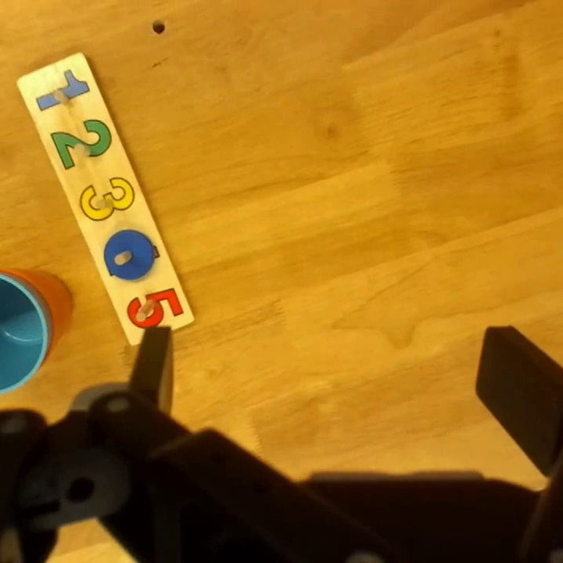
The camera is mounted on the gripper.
Q1. For a grab at the centre of this view, which way should the robot correct to get the blue disc, left or right?
1: left
2: right
A1. 1

Q2. To set a cup down as far from the blue disc as possible, which side of the image should it go on, left or right?
1: left
2: right
A2. 2

Q3. After a quarter turn to the left, which edge would the wooden number peg board at (60, 92) be closer to, the bottom or top?
1: top
2: bottom
A3. 2

